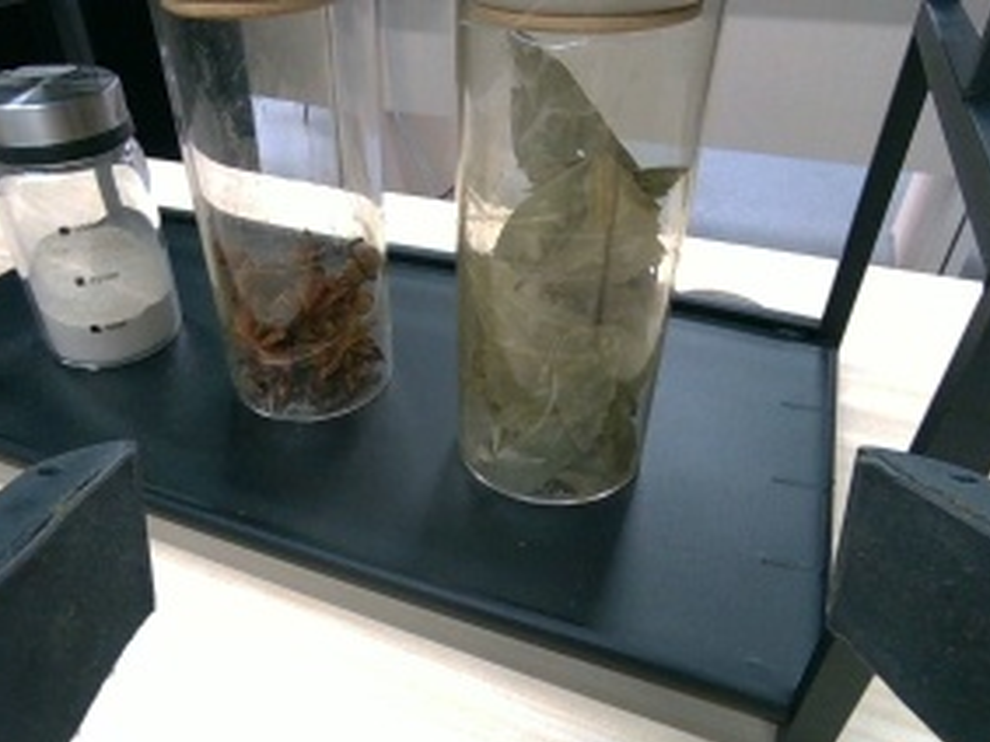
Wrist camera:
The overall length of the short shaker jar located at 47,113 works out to 117 mm.
